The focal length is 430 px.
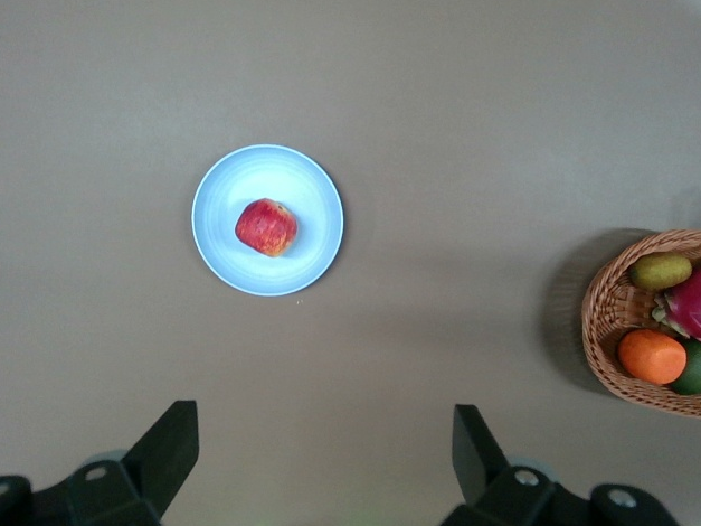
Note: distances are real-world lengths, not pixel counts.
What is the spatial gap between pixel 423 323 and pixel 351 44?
390mm

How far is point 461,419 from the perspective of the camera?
13.9 centimetres

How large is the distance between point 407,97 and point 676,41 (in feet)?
1.19

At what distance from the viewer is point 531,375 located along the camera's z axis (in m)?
0.64

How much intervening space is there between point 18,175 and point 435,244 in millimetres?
572

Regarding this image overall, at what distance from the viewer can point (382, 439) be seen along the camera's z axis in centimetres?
65.1

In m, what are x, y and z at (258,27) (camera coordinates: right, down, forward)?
(-0.118, -0.302, 0.555)

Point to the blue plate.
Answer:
(221, 255)

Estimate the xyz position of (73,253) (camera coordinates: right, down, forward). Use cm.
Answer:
(-38.4, -1.3, 59.8)

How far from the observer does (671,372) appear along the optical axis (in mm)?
559

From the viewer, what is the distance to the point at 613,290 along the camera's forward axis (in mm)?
593

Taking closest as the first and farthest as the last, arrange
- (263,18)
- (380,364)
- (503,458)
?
(503,458) → (263,18) → (380,364)

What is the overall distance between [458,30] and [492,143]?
152 mm

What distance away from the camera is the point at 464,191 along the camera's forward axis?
1.950ft

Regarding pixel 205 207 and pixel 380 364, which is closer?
pixel 205 207

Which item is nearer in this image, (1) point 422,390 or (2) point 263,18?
(2) point 263,18

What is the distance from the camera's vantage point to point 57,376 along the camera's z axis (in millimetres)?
627

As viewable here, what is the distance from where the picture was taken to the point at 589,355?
1.866ft
